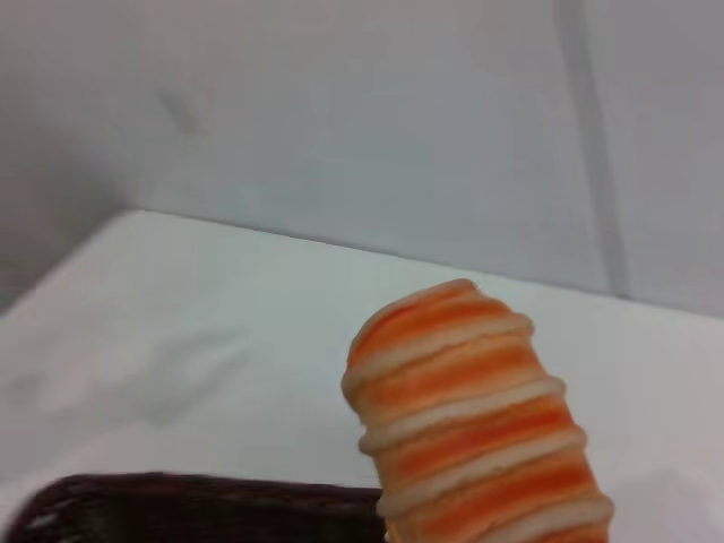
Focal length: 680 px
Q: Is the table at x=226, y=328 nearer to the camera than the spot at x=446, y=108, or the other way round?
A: the spot at x=446, y=108
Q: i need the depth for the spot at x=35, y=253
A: 92.3 cm
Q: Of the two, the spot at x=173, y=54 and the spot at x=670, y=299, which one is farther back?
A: the spot at x=173, y=54
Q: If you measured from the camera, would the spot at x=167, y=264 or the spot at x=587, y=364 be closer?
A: the spot at x=587, y=364
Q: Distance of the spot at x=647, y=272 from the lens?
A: 47.5 cm
